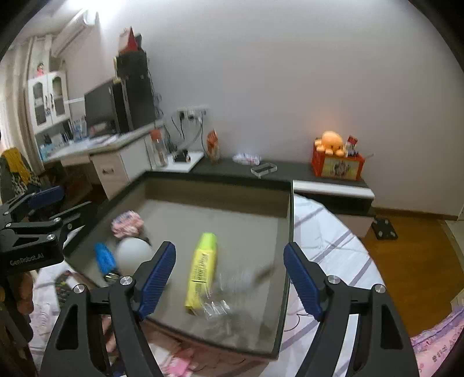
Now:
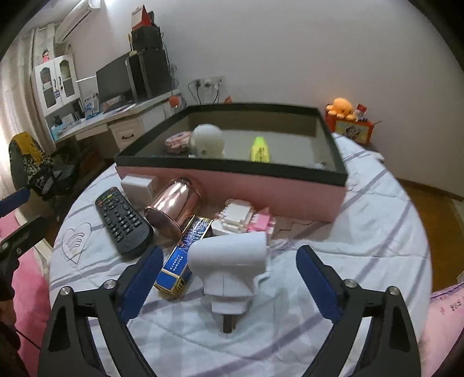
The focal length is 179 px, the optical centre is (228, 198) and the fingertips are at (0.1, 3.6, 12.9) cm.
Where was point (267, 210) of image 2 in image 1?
[191, 351]
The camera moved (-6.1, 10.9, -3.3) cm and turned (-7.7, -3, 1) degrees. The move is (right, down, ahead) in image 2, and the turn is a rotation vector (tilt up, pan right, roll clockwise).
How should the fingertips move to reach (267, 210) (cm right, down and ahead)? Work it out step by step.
In image 1: (191, 351)
Lens distortion: too large to triangulate
Depth ≈ 16.6 cm
Right of the camera = (x - centre x) × depth / focal length = (267 - 228) × 16.6 / 179 = 3.6 cm
Down from the camera = (y - centre y) × depth / focal length = (210 - 198) × 16.6 / 179 = 1.1 cm
From the fingertips = (right, down, depth) - fingertips = (3.6, 1.1, 16.6) - (0.1, 3.6, 12.9) = (3.5, -2.5, 3.7) cm
Between the fingers? no
